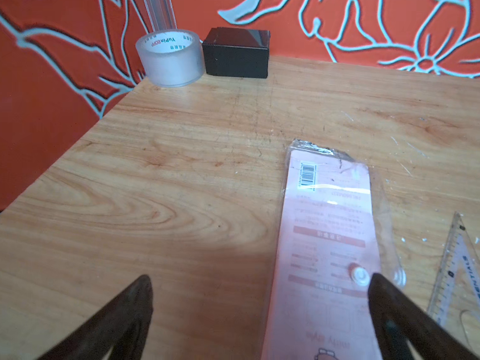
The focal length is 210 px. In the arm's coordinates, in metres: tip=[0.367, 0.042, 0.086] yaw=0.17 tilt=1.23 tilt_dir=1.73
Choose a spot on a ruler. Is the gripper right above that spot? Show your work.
Ruler: pixel (464, 309)
Where the gripper would land: (257, 318)
Error right in the image ~ 0.148 m
Error up in the image ~ 0.004 m
Image right, in the arm's axes = (cos(yaw), sin(yaw)) = (cos(0.17), sin(0.17)) = (0.986, 0.169)
Image up, in the arm's axes = (-sin(yaw), cos(yaw)) = (-0.169, 0.986)
Move = error right * image right + error up * image up = 0.148 * (0.986, 0.169) + 0.004 * (-0.169, 0.986) = (0.145, 0.029) m
New position = tip + move = (0.367, 0.042) + (0.145, 0.029) = (0.512, 0.071) m
Distance to move = sqrt(0.145**2 + 0.029**2) = 0.148 m
Lined up (within 0.02 m)? 0.148 >= 0.02, so no
